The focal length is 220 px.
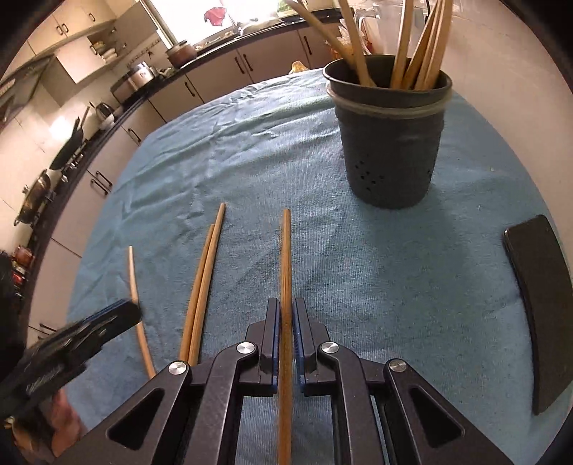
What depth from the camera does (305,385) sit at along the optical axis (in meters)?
0.066

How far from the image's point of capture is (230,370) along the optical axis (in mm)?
66

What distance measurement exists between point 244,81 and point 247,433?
152.2cm

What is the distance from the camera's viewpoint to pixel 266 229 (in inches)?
7.27

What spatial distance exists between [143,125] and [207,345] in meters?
1.542

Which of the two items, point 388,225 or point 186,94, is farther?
point 186,94

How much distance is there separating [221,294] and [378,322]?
119mm

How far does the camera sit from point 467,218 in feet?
0.424

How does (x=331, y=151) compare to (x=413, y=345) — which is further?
(x=331, y=151)

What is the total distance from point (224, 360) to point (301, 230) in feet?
0.398

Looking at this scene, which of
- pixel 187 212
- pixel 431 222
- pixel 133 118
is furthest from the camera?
pixel 133 118

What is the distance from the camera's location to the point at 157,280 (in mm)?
198

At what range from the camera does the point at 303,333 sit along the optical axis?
0.090 m

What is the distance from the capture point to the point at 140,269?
0.216m

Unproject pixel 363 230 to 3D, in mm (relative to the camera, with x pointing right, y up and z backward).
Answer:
(61, 13, -157)

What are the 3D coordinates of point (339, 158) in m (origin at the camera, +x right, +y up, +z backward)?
(0.055, 0.086, -0.198)

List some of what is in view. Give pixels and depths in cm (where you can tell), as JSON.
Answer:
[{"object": "flat black slab", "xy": [537, 303]}, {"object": "single tan wooden chopstick", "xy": [285, 257]}, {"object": "dark grey perforated utensil holder", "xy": [392, 149], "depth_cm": 10.8}]

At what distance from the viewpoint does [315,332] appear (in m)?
0.091
